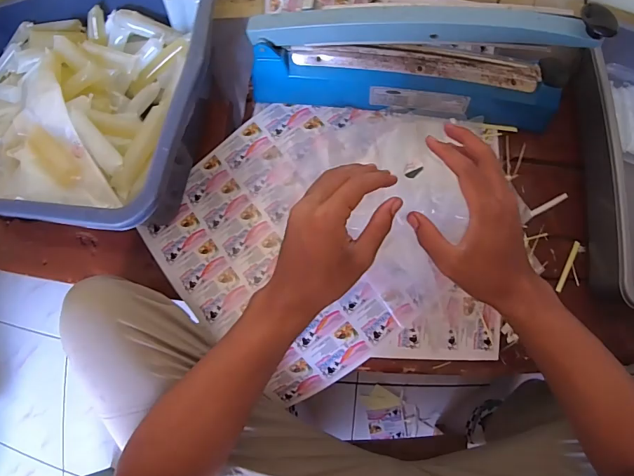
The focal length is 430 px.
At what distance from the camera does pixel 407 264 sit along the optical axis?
49.0 cm

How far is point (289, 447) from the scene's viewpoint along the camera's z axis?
459 mm

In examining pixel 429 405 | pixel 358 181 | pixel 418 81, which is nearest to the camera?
pixel 358 181

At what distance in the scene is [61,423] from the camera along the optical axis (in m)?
0.76

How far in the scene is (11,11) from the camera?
499mm

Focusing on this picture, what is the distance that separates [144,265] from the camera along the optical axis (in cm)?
51.4

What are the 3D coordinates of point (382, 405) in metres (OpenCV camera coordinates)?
(0.120, 0.310, 0.748)

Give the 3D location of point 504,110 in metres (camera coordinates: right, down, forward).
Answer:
(0.237, -0.159, 0.490)

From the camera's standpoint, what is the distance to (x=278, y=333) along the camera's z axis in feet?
1.21

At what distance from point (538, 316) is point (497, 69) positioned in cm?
29.6

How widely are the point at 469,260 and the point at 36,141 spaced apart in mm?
532

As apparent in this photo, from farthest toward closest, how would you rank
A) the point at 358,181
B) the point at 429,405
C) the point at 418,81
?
1. the point at 429,405
2. the point at 418,81
3. the point at 358,181

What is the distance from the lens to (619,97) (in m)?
0.51

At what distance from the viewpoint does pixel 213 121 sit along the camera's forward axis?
0.56 m

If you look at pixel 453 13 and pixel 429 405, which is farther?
pixel 429 405

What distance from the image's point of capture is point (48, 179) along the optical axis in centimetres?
44.8

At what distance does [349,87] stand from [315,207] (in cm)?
22.1

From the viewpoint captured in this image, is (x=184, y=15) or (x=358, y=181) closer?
(x=358, y=181)

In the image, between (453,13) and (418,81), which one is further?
(418,81)

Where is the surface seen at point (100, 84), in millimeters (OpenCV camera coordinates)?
(-298, -207, 509)

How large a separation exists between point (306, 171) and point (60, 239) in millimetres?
365

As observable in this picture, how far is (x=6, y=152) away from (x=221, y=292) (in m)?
0.35

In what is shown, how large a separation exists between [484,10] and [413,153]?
188mm
